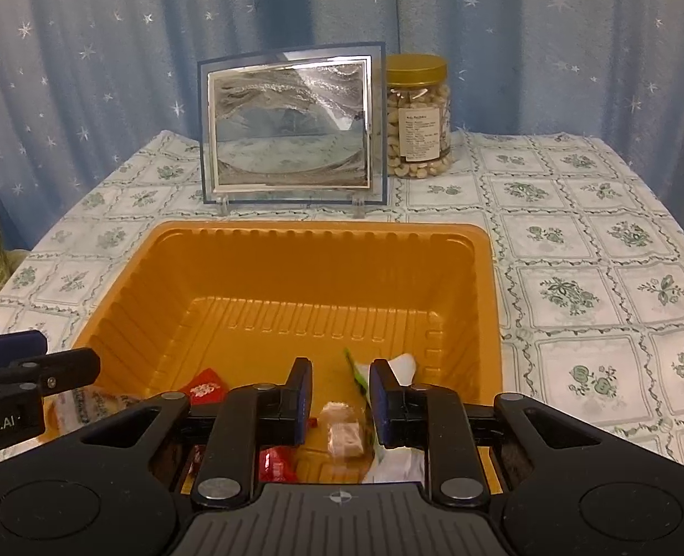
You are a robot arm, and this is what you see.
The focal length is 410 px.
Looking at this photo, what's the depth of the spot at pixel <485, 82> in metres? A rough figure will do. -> 0.59 meters.
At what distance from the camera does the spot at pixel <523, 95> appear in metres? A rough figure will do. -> 0.57 meters.
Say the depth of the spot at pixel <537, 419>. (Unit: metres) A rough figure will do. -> 0.08 meters.
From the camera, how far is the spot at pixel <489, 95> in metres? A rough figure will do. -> 0.60 meters.
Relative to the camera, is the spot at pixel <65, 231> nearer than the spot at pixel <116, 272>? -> No.
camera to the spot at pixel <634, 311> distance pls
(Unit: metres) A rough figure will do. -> 0.29 meters.
